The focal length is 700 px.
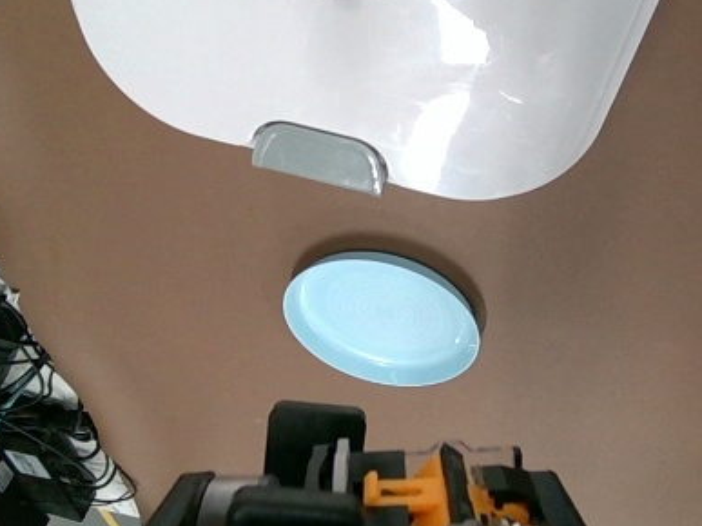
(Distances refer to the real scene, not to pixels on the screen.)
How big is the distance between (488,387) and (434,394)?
0.066 m

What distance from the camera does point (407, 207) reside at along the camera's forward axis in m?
0.565

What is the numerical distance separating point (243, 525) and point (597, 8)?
218 mm

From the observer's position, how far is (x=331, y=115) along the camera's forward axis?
31.9 cm

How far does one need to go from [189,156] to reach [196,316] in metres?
0.229

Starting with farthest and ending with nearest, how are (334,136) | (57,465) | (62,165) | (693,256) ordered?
(57,465) > (62,165) > (693,256) > (334,136)

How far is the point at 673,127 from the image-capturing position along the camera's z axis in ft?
1.463

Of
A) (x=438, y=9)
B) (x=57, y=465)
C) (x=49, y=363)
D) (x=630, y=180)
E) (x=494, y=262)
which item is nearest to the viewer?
(x=438, y=9)

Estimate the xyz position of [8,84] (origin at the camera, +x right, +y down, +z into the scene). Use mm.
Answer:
(-273, -144, 581)

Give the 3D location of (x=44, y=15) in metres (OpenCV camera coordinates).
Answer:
(-0.220, -0.179, 0.519)

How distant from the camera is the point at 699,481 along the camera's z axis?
29.71 inches

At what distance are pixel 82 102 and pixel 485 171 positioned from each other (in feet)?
1.260

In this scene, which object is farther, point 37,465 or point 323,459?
point 37,465

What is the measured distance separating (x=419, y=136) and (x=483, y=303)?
13.37 inches

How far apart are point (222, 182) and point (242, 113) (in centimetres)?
27.3

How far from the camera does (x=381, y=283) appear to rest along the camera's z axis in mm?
634

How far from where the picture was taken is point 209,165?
1.930 ft

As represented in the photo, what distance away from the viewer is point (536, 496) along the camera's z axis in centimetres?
13.8

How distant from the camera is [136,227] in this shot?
67.5 centimetres

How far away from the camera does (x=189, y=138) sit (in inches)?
22.51

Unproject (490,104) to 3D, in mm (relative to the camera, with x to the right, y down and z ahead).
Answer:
(60, -68, 293)

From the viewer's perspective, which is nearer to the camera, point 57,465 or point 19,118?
point 19,118
